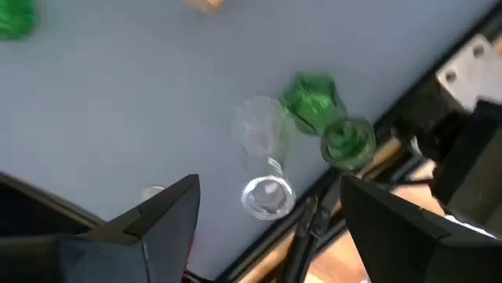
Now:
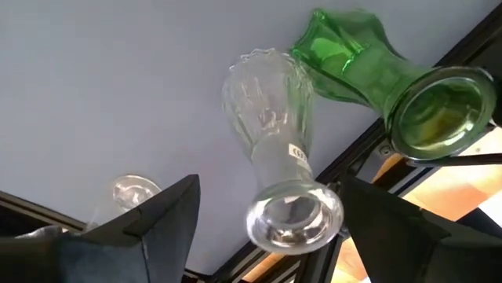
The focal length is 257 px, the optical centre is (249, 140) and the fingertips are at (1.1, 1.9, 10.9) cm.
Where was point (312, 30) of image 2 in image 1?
[295, 85]
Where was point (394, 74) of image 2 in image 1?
[332, 117]
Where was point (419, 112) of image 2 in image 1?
[339, 139]
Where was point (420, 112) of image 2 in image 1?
[340, 139]
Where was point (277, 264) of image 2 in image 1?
[270, 272]
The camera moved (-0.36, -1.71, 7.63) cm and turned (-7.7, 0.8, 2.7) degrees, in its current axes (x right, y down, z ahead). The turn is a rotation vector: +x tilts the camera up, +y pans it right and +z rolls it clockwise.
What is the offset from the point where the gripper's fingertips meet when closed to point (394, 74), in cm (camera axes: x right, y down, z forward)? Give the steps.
In image 1: (332, 117)
Lens distortion: small
Corrected for the turn = (332, 117) rotated by (7.7, -0.8, -2.7) degrees = (328, 78)
Parallax in x = 328 - 394 = -66 px
Pixels from centre = 328 - 249 = 79 px
Depth = (focal length * move right - pixels from centre * move ahead) / parallax = (257 * (-0.36) - 79 * 7.63) / (-66) = (-92.52 - 602.77) / (-66) = -695.29 / (-66) = 10.5 cm
Right of the camera = (x - centre x) * depth / focal length = (394 - 249) * 10.5 / 257 = 5.9 cm
Down from the camera = (y - centre y) * depth / focal length = (74 - 140) * 10.5 / 257 = -2.7 cm
Offset = (right, down, depth) - fingertips = (5.9, -2.7, 10.5) - (1.1, 1.9, 10.9) = (4.8, -4.6, -0.4) cm
Between the fingers? no
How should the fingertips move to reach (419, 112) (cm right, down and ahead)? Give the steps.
In image 1: (339, 139)
Lens distortion: small
Corrected for the turn = (339, 139) rotated by (7.7, -0.8, -2.7) degrees = (335, 100)
Parallax in x = 335 - 419 = -84 px
Pixels from centre = 335 - 249 = 86 px
Depth = (focal length * move right - pixels from centre * move ahead) / parallax = (257 * (-0.36) - 86 * 7.63) / (-84) = (-92.52 - 656.18) / (-84) = -748.7 / (-84) = 8.9 cm
Right of the camera = (x - centre x) * depth / focal length = (419 - 249) * 8.9 / 257 = 5.9 cm
Down from the camera = (y - centre y) * depth / focal length = (112 - 140) * 8.9 / 257 = -1.0 cm
Offset = (right, down, depth) - fingertips = (5.9, -1.0, 8.9) - (1.1, 1.9, 10.9) = (4.8, -2.9, -2.0) cm
Between the fingers? no
